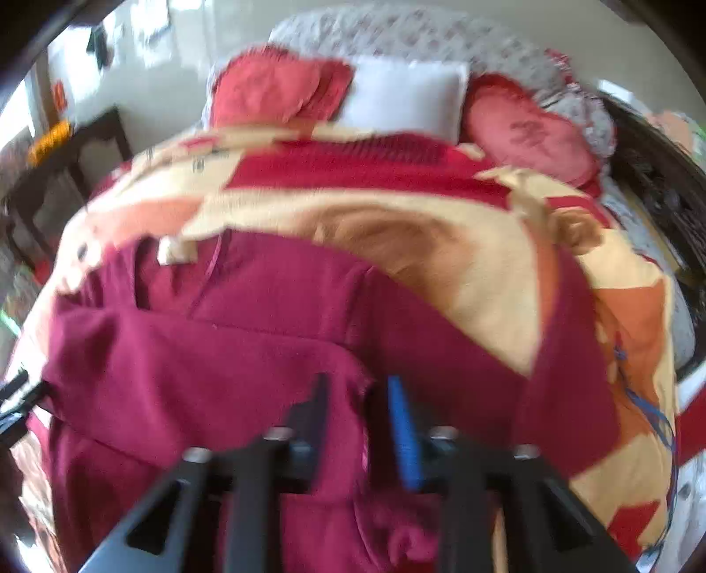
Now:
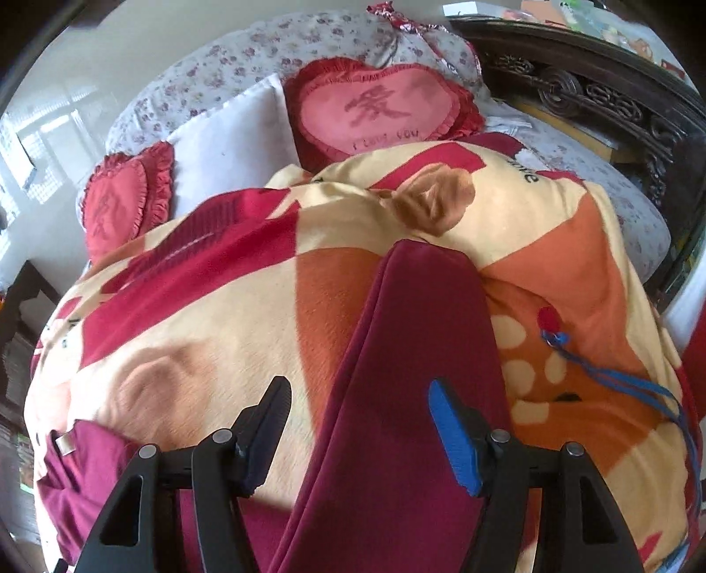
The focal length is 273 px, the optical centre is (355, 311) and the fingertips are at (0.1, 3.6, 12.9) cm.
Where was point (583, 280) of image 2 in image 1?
[644, 327]
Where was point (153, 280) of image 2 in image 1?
[363, 160]
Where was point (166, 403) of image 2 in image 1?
[420, 250]
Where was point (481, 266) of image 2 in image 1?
[592, 287]
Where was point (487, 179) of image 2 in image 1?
[612, 237]
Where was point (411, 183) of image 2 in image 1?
[564, 212]
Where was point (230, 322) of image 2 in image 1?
[484, 226]
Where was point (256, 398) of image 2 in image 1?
[508, 281]
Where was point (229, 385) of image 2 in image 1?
[488, 263]
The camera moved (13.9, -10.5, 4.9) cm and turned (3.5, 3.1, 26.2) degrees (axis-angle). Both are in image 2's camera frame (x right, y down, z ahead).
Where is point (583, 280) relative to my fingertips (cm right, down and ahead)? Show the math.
In image 1: (644, 327)
Lens distortion: too large to triangulate
Estimated depth ≈ 16.8 cm
Right of the camera ≈ 19.2 cm
Down from the camera ≈ -2.6 cm
Offset = (right, down, depth) - fingertips = (19.2, -2.6, 16.8) - (0.1, 3.6, 12.9) = (19.1, -6.2, 3.9) cm
Would closing now pinch that exact spot? no
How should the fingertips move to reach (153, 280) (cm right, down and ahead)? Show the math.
In image 1: (363, 160)
Lens distortion: too large to triangulate
Estimated depth ≈ 22.0 cm
Right of the camera ≈ -20.5 cm
Down from the camera ≈ -3.2 cm
Offset = (right, down, depth) - fingertips = (-20.5, -3.2, 22.0) - (0.1, 3.6, 12.9) = (-20.6, -6.8, 9.1) cm
Would closing now pinch that exact spot? no
